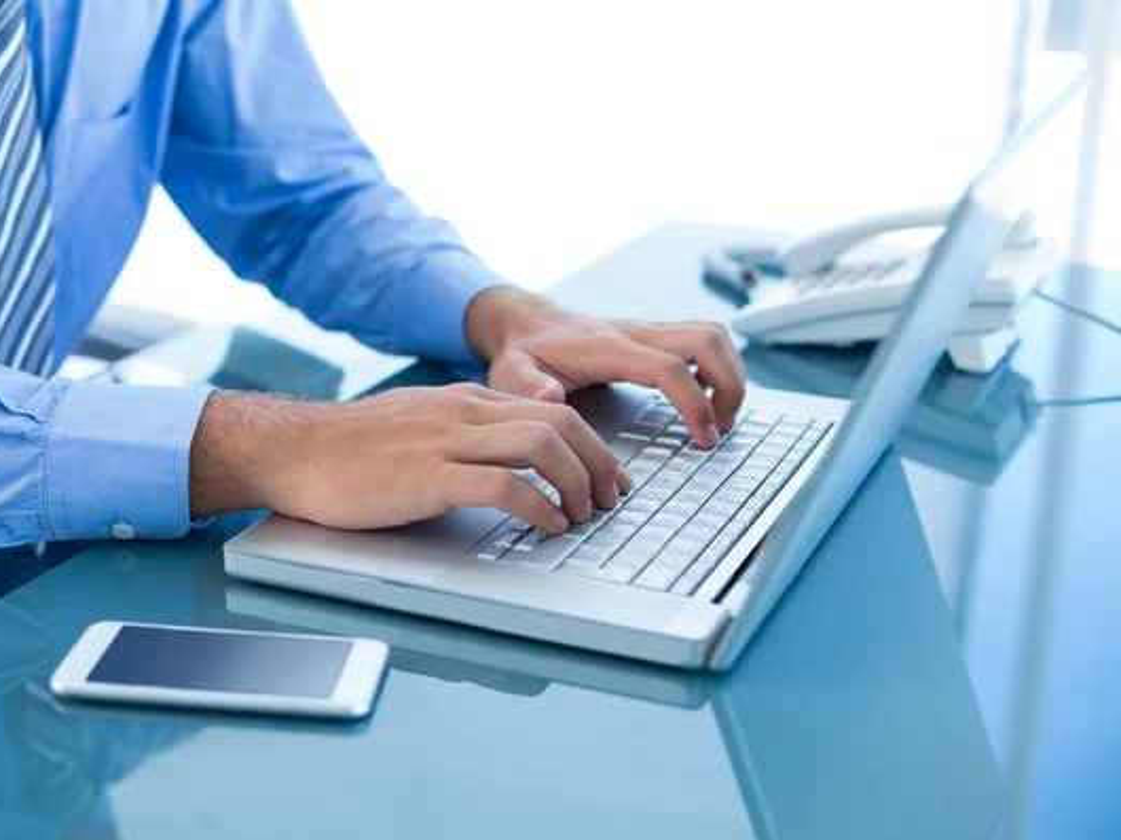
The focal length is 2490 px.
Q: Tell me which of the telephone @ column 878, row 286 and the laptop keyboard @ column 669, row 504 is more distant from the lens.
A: The telephone is the farther one.
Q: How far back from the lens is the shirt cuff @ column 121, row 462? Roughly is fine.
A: Depth: 116cm.
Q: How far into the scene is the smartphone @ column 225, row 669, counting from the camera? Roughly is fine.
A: About 104cm from the camera.
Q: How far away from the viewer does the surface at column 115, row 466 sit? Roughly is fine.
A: Roughly 116cm from the viewpoint.
